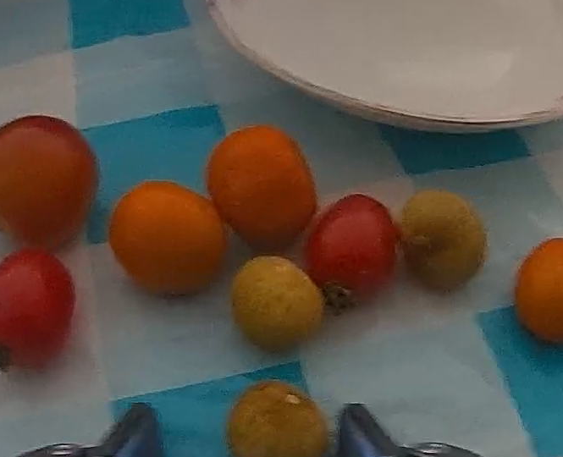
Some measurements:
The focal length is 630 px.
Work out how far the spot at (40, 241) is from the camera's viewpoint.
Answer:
Depth: 0.191 m.
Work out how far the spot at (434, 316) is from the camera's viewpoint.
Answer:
Depth: 0.190 m.
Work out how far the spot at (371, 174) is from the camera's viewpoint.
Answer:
Depth: 0.225 m.
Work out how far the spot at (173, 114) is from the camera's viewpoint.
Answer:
Depth: 0.244 m.
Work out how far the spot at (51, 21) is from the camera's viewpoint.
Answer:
Depth: 0.288 m.
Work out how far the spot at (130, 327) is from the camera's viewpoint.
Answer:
Depth: 0.186 m.
